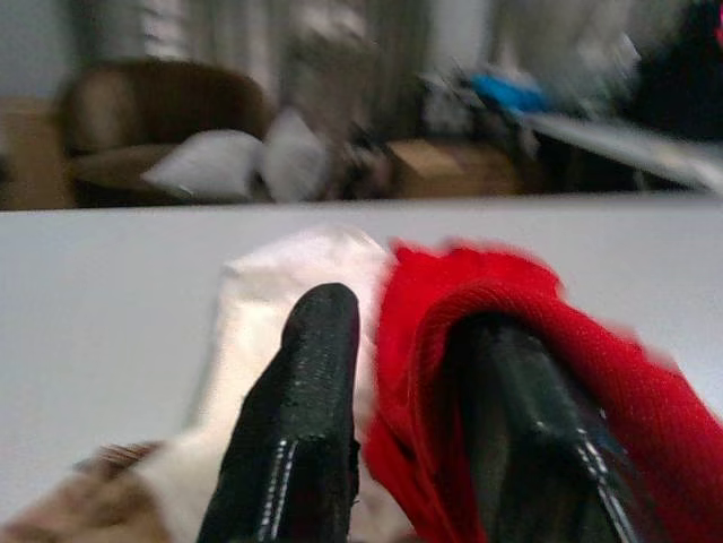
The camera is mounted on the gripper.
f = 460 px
Q: Camera-to-point 549,301 range?
A: Point 549,301 is at a depth of 73mm.
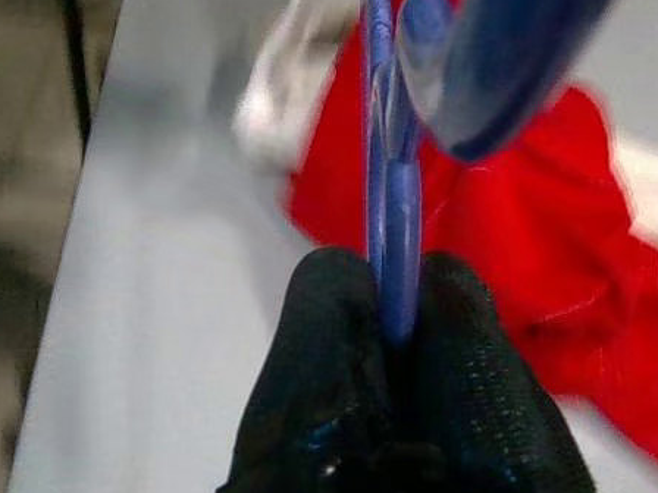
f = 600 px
Q: Camera-to-point 77,307 range?
A: Point 77,307 is at a depth of 280mm.
